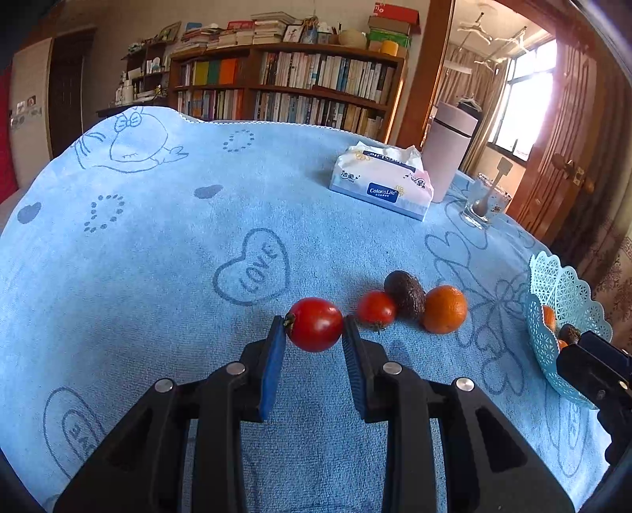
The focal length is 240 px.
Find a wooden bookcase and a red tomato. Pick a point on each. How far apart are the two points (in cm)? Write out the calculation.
Wooden bookcase: at (247, 81), depth: about 110.3 cm
Red tomato: at (312, 321), depth: about 11.1 cm
Difference across the image: about 114.8 cm
Depth difference = 110.3 - 11.1 = 99.2 cm
Distance = sqrt(difference across the image^2 + depth difference^2) = sqrt(114.8^2 + 99.2^2) = 151.7 cm
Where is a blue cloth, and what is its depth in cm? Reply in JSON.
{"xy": [132, 278], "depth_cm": 14.9}
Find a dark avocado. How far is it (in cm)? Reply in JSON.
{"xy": [402, 287], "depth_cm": 15.7}
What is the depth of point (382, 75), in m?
0.867
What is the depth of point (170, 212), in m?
0.208
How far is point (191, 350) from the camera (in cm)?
12.5
